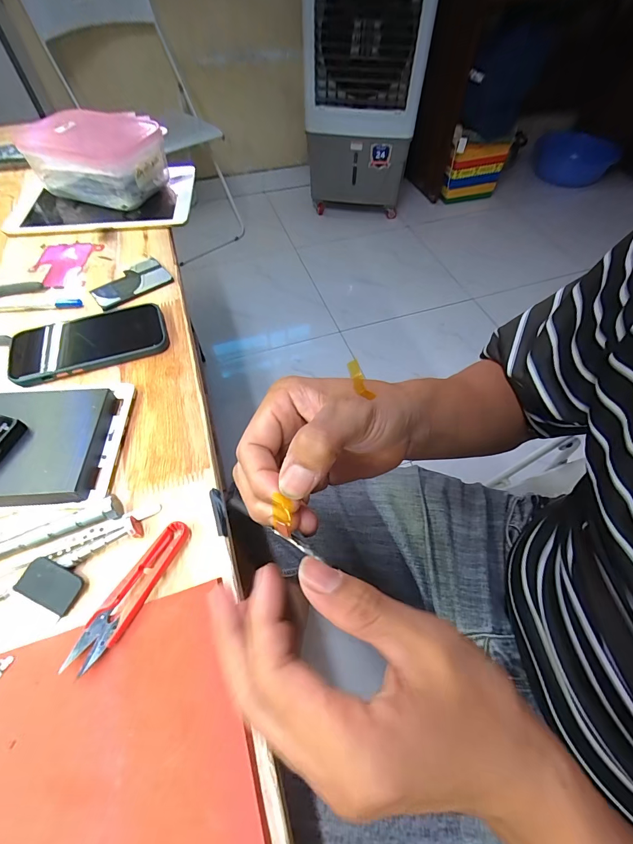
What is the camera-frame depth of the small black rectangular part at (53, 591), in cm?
24.6
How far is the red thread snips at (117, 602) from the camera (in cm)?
24.4
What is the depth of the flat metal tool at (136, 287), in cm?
43.2
